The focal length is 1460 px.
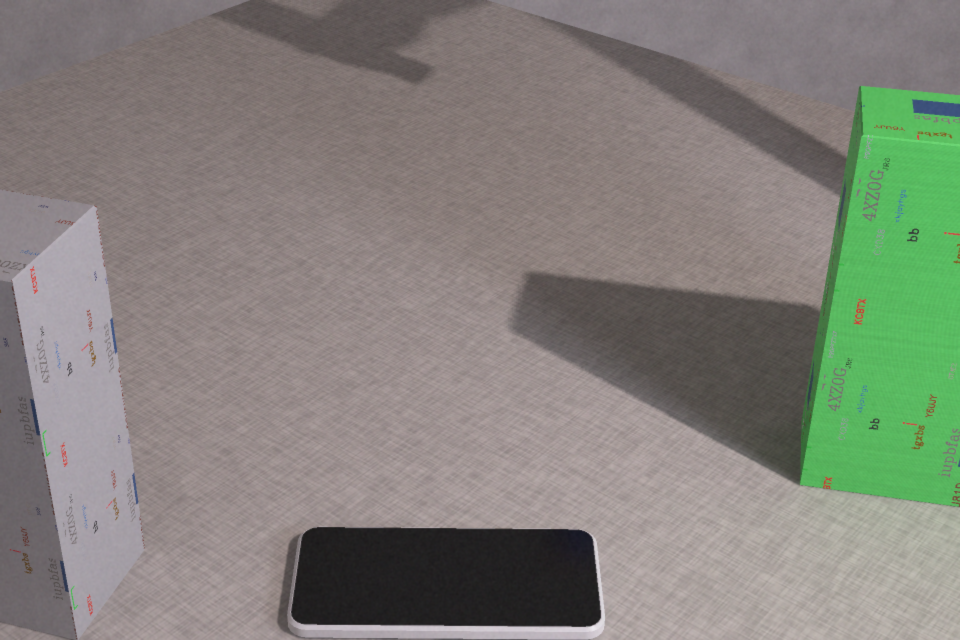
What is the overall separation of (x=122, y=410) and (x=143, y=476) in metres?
0.111

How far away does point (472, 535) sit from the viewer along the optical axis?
750 mm

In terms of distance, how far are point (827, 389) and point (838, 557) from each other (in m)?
0.087

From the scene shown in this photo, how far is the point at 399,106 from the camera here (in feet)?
3.974

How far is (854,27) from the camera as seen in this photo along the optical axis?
310.0cm

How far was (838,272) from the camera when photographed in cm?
72.8

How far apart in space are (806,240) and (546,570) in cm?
40.6

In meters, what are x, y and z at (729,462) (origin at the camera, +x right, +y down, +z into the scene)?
(0.140, 0.080, 0.819)

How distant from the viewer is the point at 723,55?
309.5 cm

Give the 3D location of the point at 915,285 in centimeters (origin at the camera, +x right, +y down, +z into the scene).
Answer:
(21.6, -1.7, 72.3)

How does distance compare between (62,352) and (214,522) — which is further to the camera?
(214,522)

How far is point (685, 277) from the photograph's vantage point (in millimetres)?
988

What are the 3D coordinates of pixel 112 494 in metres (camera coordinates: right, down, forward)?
(-0.177, 0.084, 0.702)

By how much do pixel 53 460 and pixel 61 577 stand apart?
65 mm

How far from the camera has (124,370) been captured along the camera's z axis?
0.883 metres

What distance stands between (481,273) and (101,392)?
1.199 ft

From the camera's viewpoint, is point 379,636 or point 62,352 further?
point 379,636

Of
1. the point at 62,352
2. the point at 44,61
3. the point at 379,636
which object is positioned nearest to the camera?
the point at 62,352

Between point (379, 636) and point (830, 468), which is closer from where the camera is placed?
point (379, 636)

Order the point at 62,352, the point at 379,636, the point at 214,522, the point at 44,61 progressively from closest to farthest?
the point at 62,352, the point at 379,636, the point at 214,522, the point at 44,61

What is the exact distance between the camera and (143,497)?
0.784 metres

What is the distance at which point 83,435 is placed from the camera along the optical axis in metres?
0.664

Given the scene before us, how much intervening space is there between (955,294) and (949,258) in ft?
0.068
